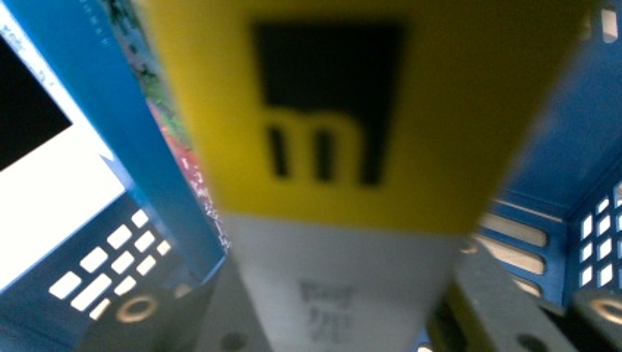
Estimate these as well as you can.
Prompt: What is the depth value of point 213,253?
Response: 21.4cm

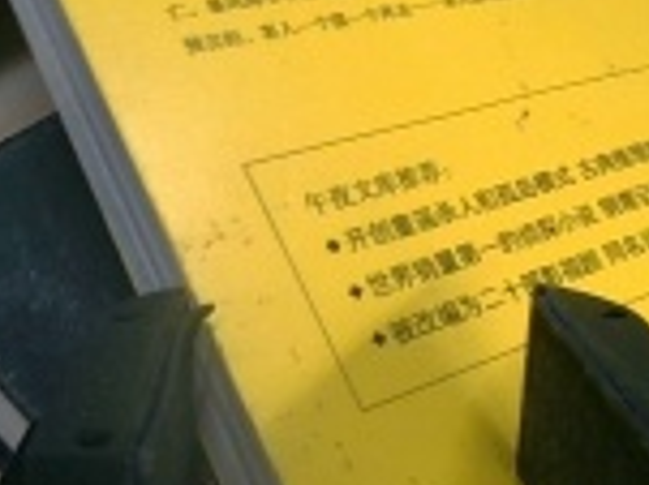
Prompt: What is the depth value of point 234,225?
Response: 9.8cm

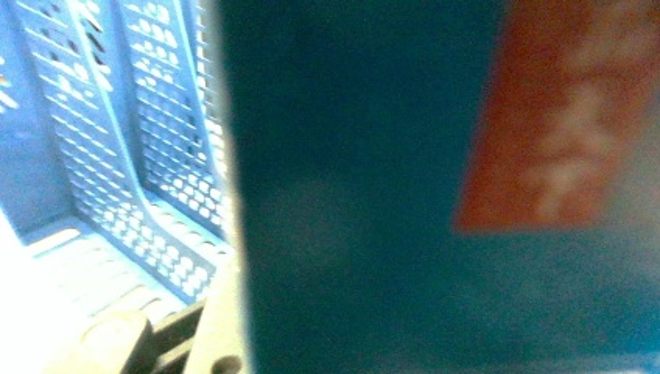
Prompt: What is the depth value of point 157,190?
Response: 42.5cm

